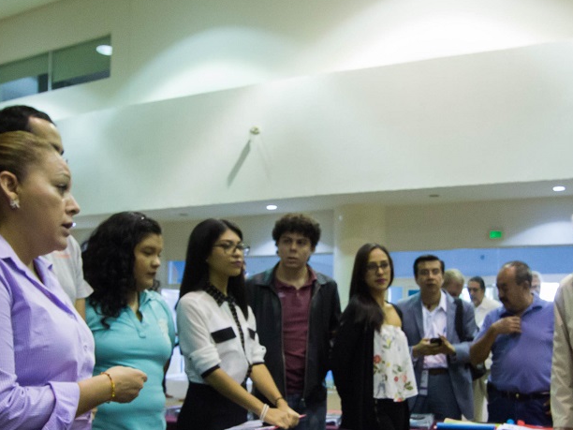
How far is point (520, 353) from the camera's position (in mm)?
3334

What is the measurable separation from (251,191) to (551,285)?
3.24 meters

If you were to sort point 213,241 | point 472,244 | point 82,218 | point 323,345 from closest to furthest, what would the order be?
point 213,241 < point 323,345 < point 472,244 < point 82,218

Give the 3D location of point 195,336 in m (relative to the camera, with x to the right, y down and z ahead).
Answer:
(-0.32, 0.45, 2.41)

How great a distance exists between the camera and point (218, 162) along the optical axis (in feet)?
22.5

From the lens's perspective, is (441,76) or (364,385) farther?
(441,76)

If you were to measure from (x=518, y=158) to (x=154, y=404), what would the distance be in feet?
14.0

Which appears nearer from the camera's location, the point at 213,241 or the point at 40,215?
the point at 40,215

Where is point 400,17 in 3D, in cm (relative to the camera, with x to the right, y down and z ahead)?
(110, -188, 629)

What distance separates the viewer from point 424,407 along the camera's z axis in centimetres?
414

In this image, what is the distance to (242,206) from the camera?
703cm

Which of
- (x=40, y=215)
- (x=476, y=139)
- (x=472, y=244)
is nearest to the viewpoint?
(x=40, y=215)

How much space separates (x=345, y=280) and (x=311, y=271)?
11.8 feet

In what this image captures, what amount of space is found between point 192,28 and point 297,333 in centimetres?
527

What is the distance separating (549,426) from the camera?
3.37m

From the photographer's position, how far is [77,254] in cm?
218

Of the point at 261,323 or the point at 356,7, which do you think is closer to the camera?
the point at 261,323

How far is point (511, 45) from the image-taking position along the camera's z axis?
5761 mm

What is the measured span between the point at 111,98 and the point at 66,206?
686 centimetres

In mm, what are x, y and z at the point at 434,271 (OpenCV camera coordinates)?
(970, 367, 4157)

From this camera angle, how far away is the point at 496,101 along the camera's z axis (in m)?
5.55

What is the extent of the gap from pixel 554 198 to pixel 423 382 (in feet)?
9.81

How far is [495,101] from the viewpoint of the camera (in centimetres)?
555
